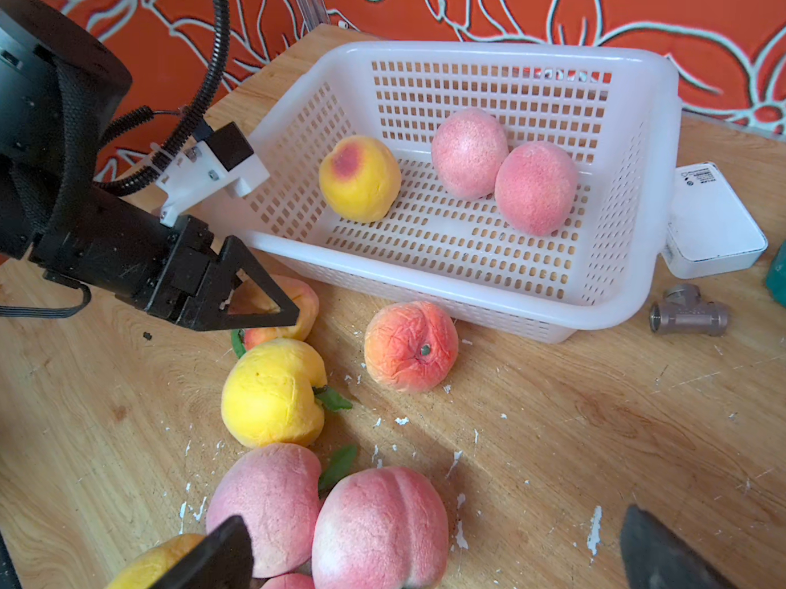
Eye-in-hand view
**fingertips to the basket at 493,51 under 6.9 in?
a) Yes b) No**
b

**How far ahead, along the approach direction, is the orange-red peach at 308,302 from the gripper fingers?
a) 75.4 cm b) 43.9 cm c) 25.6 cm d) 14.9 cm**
c

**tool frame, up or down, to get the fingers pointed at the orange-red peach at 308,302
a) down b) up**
a

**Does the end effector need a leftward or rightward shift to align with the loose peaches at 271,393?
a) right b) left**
b

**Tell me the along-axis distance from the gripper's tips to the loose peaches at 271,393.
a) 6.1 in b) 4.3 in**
a

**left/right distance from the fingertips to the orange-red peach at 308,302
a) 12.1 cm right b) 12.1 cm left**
b

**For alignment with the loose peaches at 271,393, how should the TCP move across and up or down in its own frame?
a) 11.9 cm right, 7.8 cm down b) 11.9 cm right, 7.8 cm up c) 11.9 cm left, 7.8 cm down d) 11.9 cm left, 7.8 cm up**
c

